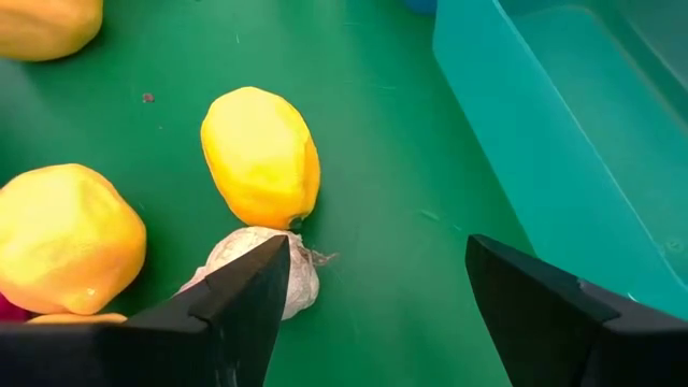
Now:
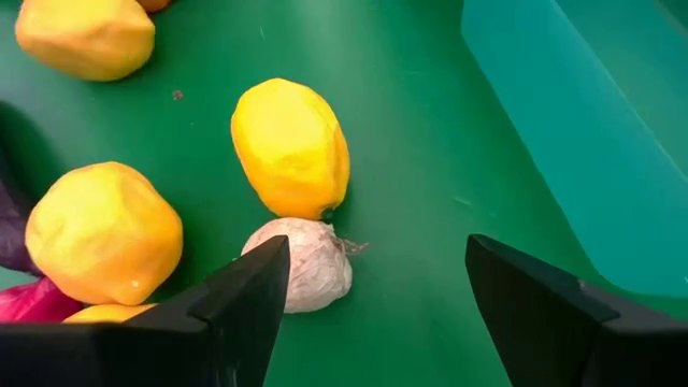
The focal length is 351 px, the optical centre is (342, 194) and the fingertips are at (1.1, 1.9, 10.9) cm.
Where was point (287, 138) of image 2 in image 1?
[258, 147]
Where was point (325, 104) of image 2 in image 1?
[297, 116]
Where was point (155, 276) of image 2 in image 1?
[114, 284]
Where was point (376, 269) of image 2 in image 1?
[344, 279]
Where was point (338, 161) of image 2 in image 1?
[308, 172]
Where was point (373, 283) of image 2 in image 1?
[341, 293]
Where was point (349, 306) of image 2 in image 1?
[316, 317]
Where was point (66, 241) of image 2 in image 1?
[15, 247]
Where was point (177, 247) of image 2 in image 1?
[140, 254]
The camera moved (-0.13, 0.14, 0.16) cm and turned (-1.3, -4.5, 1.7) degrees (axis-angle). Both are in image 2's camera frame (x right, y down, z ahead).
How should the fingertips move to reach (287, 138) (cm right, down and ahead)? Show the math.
Match in image 1: (258, 147)
Lens distortion: small
With the camera's turn undone = (258, 147) rotated by (1.3, 4.5, -1.7) degrees = (285, 142)
Disparity in y = 142 - 138 = 4 px, too small to triangulate
Estimated depth ≈ 14.9 cm
Right of the camera = (x - centre x) * depth / focal length = (287 - 342) * 14.9 / 351 = -2.3 cm
Down from the camera = (y - centre y) * depth / focal length = (138 - 194) * 14.9 / 351 = -2.4 cm
From the fingertips = (right, down, depth) - fingertips = (-2.3, -2.4, 14.9) - (1.1, 1.9, 10.9) = (-3.4, -4.3, 4.0) cm
Between the fingers? no
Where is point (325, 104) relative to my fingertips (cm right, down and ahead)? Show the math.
Match in image 1: (297, 116)
Lens distortion: small
With the camera's turn undone = (297, 116) rotated by (1.3, 4.5, -1.7) degrees = (322, 109)
Disparity in y = 109 - 104 = 5 px, too small to triangulate
Estimated depth ≈ 15.7 cm
Right of the camera = (x - centre x) * depth / focal length = (325 - 342) * 15.7 / 351 = -0.8 cm
Down from the camera = (y - centre y) * depth / focal length = (104 - 194) * 15.7 / 351 = -4.0 cm
From the fingertips = (right, down, depth) - fingertips = (-0.8, -4.0, 15.7) - (1.1, 1.9, 10.9) = (-1.9, -5.9, 4.8) cm
Between the fingers? no
